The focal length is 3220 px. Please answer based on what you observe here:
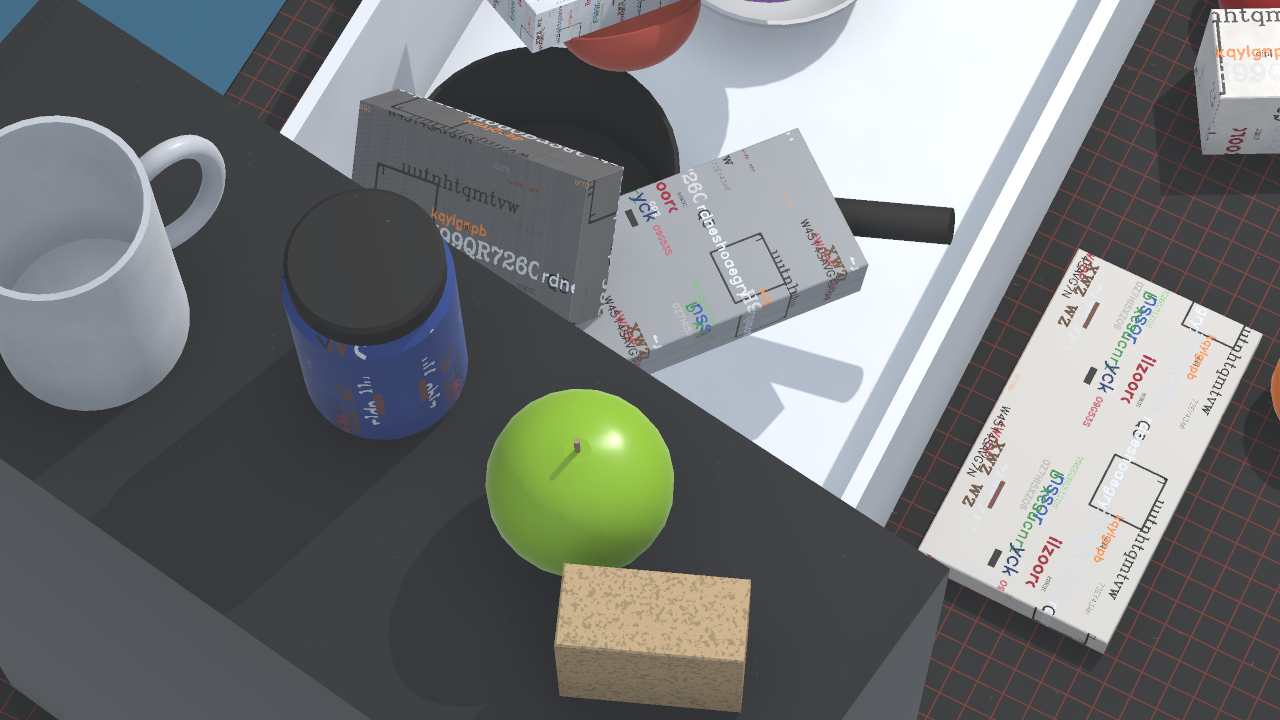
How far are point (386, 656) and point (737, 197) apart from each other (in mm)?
608

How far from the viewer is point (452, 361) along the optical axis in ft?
4.453

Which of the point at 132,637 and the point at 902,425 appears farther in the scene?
the point at 902,425

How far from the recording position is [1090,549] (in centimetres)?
192.5

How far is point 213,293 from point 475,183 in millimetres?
437

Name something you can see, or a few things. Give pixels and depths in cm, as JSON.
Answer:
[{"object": "box", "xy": [724, 254], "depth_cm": 188.0}]

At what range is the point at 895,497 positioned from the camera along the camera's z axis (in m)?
1.941

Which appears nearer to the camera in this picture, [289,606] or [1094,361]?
[289,606]

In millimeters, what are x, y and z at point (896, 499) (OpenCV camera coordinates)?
(155, 84, 1951)

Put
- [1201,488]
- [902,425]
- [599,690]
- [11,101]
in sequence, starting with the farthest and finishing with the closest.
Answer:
[1201,488]
[902,425]
[11,101]
[599,690]

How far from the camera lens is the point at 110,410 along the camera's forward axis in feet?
4.589

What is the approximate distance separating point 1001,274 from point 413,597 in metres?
0.686

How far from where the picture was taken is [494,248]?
6.055 ft

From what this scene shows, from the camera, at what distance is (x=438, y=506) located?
4.524ft

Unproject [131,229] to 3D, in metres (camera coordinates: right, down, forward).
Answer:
(-0.223, -0.057, 1.410)

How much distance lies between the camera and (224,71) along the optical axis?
2982 millimetres

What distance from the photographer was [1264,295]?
2014 mm

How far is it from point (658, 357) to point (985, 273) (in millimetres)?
196
